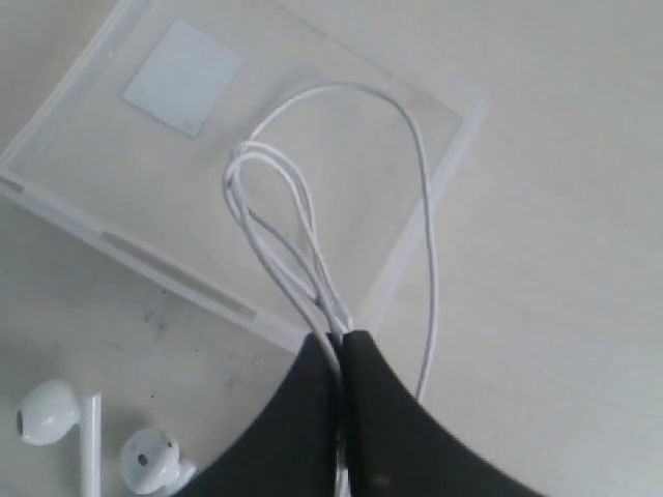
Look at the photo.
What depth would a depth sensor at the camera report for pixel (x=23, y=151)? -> Looks like 5.9 inches.
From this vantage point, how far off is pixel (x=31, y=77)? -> 6.0 inches from the camera.
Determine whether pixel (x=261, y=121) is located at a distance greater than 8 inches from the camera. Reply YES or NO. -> NO.
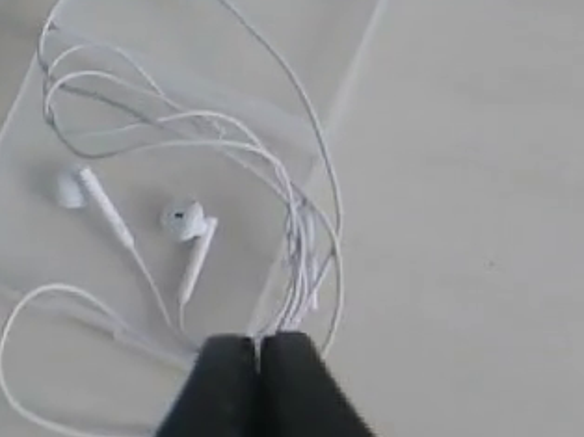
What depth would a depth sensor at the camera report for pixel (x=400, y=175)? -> Looks like 13.4 inches.
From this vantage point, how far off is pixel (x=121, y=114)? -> 13.1 inches from the camera.
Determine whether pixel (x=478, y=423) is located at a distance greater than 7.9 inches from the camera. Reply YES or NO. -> YES.
